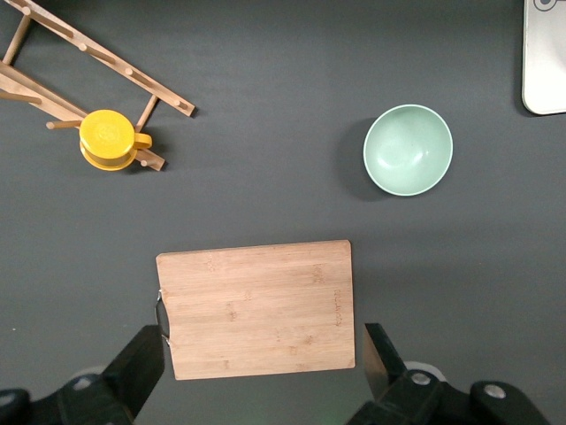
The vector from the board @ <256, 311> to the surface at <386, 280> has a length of 24 cm.
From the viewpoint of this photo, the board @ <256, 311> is 60 cm away.
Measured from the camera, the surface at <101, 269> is 60 cm away.
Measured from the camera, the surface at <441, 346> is 63 cm away.
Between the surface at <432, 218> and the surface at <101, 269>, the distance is 58 cm.
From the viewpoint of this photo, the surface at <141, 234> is 59 cm away.
